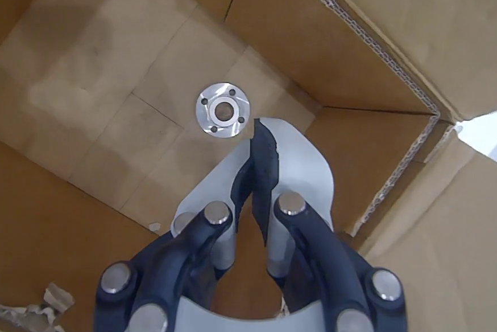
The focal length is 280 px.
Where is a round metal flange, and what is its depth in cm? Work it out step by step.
Position in the image: (223, 106)
Opposite edges: (222, 82), (222, 137)
Apparent size = 137 − 82 = 55 px
Physical size ≈ 5.6 cm
Distance from the camera = focal length × physical size / apparent size = 280 × 5.6 / 55 = 28.5 cm
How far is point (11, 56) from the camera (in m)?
0.238
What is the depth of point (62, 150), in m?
0.263
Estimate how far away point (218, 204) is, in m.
0.088
